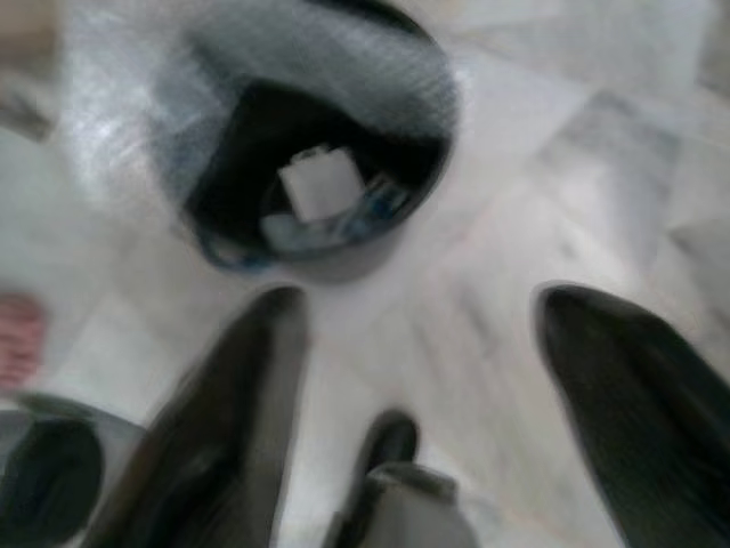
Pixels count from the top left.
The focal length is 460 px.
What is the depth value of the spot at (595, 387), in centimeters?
8.0 centimeters
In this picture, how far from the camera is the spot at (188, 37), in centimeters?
41.6 centimeters
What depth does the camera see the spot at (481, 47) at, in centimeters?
75.8 centimeters
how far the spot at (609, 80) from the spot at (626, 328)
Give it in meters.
0.809 meters
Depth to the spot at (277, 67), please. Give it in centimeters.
44.6 centimeters
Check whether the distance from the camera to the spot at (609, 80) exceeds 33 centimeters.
Yes
